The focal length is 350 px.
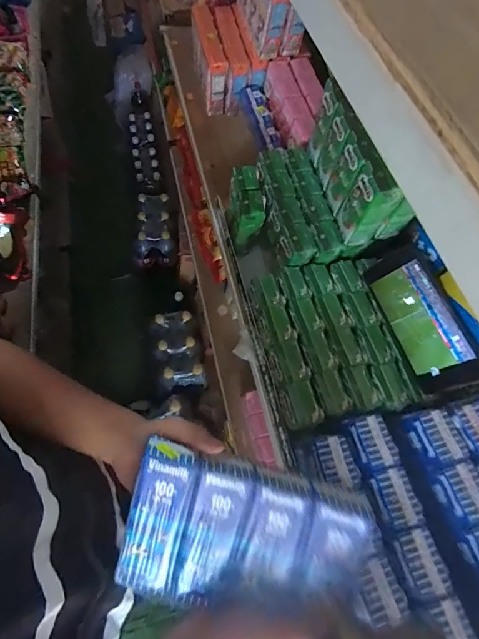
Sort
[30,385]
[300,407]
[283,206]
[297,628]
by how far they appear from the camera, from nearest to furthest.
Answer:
[297,628], [30,385], [300,407], [283,206]

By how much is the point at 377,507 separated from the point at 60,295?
1.350m

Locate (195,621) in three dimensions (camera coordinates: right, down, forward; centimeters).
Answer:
(-4.2, 25.3, 35.0)

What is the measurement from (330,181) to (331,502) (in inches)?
15.16

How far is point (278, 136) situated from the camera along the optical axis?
0.639 meters

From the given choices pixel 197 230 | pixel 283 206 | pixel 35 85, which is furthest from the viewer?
pixel 35 85

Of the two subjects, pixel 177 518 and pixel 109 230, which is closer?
pixel 177 518

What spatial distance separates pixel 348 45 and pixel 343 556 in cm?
37.8

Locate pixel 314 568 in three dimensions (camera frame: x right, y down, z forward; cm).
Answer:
(5.8, 20.1, 34.5)

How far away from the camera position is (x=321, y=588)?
34.3 cm

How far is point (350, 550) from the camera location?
1.121ft

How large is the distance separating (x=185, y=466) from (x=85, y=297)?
4.152 ft

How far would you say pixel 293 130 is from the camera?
58.2 cm

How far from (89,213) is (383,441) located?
149.3 cm

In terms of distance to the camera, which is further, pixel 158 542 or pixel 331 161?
pixel 331 161

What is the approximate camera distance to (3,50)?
1.143 m

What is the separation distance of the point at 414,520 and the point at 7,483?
1.251 ft

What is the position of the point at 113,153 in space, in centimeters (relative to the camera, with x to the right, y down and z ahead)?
(-65.9, -87.8, 167.9)

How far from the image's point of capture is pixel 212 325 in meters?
1.047

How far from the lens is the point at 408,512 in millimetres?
407

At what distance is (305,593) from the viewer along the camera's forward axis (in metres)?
0.342

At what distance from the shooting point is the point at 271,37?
1.909 feet

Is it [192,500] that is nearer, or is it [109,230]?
[192,500]
